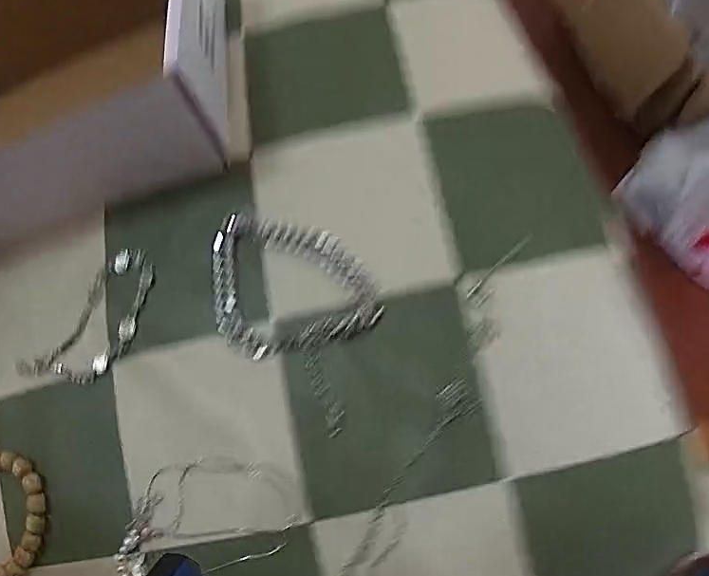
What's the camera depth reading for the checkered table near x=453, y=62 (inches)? 10.1 in.
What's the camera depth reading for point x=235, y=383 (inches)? 8.7 in.
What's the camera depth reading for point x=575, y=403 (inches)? 7.9 in.
